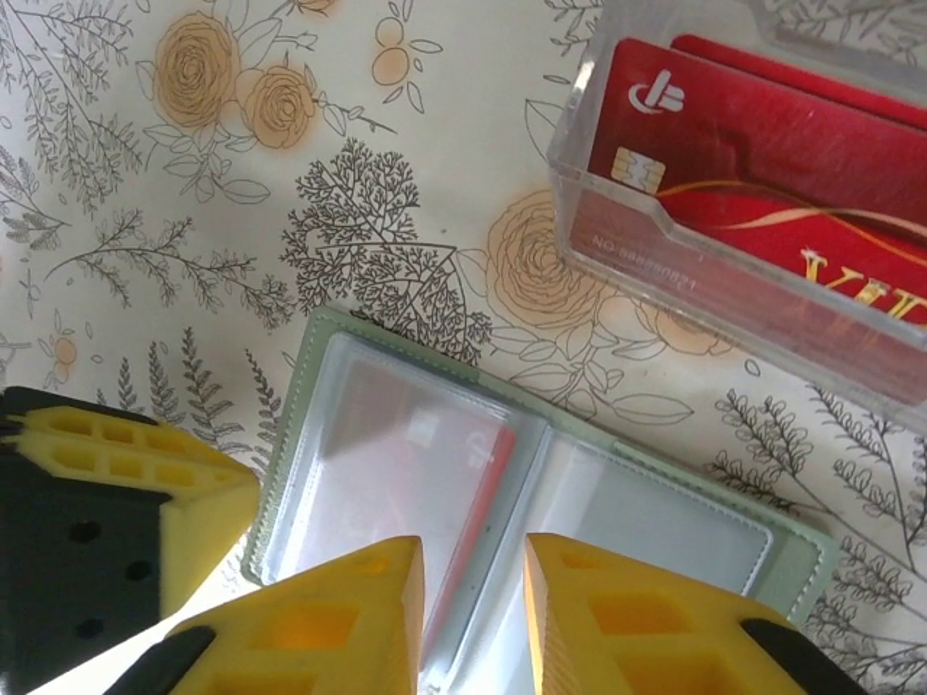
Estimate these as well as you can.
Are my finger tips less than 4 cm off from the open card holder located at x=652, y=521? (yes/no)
No
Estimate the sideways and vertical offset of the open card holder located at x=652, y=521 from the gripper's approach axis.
Right 4.7 cm; down 3.2 cm
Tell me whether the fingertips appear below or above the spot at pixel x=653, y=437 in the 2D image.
Below
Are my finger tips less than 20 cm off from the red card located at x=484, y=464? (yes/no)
Yes
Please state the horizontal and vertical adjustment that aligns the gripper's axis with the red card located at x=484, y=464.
Right 0.4 cm; down 2.5 cm
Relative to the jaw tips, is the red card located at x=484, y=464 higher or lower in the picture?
Higher
